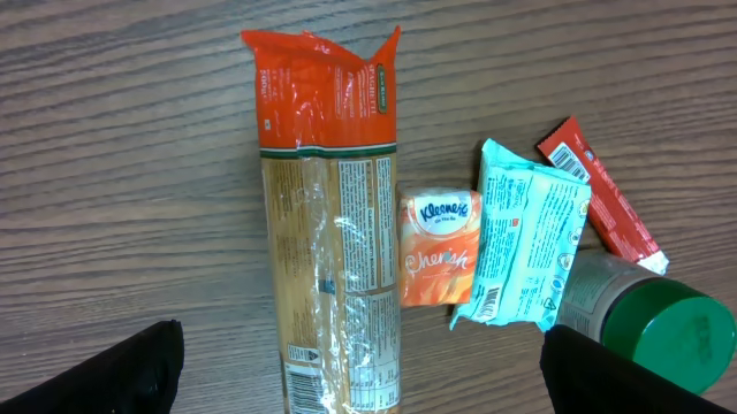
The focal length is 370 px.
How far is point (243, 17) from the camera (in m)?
0.211
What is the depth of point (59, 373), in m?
0.237
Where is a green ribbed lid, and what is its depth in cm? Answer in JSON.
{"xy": [669, 329], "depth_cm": 19.8}
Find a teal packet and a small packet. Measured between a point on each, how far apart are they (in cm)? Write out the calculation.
Teal packet: pixel (536, 197), depth: about 23.1 cm
Small packet: pixel (439, 211), depth: about 22.6 cm
Offset across the image: about 6.2 cm
Depth offset = 23.1 - 22.6 = 0.5 cm
Distance = sqrt(offset across the image^2 + depth offset^2) = sqrt(6.2^2 + 0.5^2) = 6.2 cm
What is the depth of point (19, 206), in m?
0.214
